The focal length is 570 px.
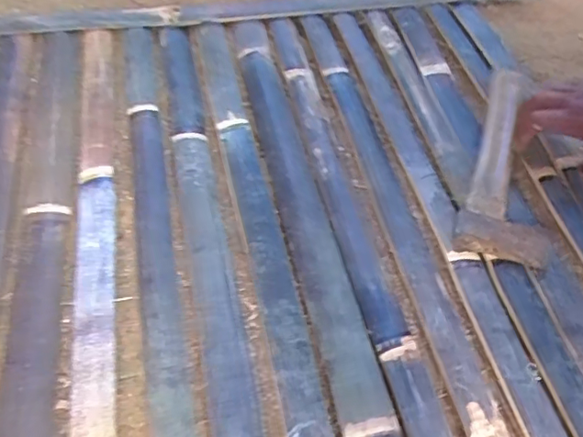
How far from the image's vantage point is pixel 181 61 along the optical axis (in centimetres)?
72.3

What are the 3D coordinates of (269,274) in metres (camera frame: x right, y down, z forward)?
(-0.020, 0.052, 0.518)

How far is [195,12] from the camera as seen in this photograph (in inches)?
30.23

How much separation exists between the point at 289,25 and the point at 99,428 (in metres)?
0.567

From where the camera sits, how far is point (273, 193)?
0.589m

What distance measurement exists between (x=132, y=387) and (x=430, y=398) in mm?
236

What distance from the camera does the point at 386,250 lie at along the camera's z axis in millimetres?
550

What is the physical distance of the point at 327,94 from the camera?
2.310 ft

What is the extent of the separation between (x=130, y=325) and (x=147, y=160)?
0.631 feet

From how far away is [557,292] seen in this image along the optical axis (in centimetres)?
51.2

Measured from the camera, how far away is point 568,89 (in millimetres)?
574

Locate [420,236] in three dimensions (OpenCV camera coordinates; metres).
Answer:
(0.129, 0.018, 0.558)

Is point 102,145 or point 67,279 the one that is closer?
point 67,279

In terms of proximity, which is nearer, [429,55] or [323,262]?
[323,262]

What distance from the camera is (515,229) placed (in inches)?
21.08

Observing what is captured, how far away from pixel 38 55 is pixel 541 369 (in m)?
0.667

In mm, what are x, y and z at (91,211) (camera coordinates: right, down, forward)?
(-193, -6, 555)

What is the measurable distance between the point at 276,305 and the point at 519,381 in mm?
211

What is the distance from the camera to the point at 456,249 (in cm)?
53.7

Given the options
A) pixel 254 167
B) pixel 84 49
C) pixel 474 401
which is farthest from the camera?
pixel 84 49

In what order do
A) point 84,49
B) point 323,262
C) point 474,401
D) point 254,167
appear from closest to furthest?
point 474,401 → point 323,262 → point 254,167 → point 84,49

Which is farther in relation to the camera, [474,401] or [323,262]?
[323,262]

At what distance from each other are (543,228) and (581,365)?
0.509 ft
